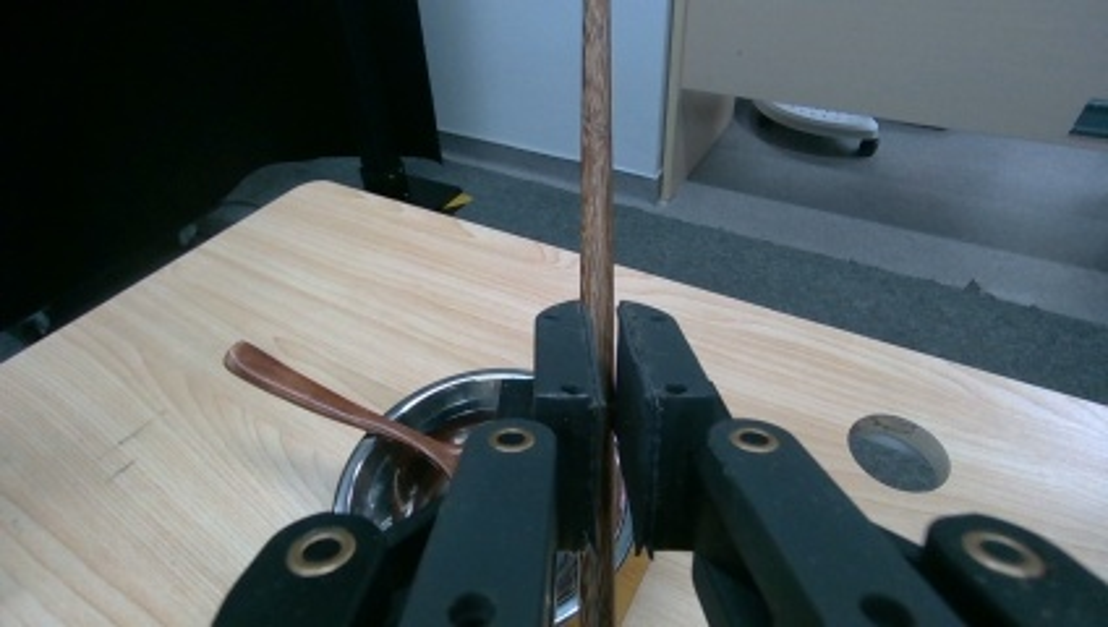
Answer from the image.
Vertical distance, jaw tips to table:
192 mm
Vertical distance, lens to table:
273 mm
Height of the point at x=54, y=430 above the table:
0 mm
